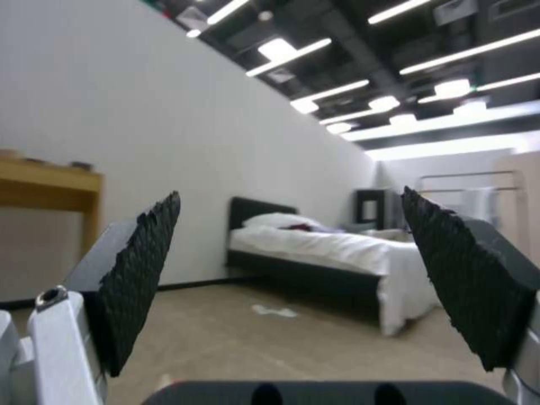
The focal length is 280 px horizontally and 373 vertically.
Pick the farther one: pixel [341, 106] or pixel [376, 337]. Pixel [341, 106]
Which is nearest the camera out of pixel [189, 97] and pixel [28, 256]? Pixel [28, 256]
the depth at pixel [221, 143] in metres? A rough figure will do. 3.4 metres
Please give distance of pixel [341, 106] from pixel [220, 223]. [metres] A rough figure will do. 5.9 metres
